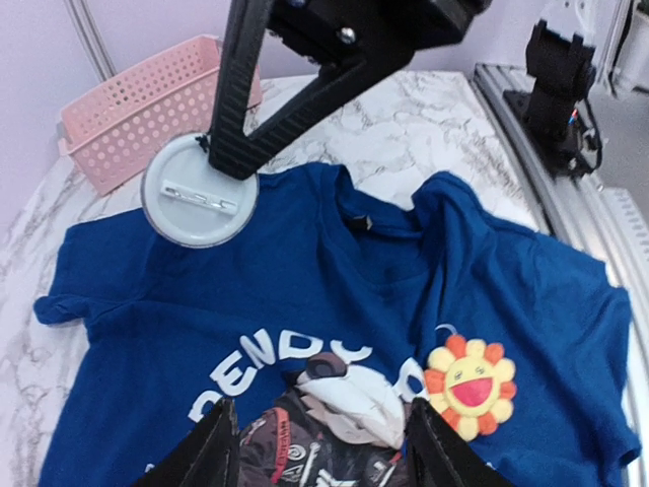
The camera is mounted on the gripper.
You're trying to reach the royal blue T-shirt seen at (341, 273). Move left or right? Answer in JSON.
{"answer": "right"}
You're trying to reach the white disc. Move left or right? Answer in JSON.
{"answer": "left"}
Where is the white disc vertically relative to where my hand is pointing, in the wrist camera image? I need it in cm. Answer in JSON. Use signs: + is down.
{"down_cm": -4.6}
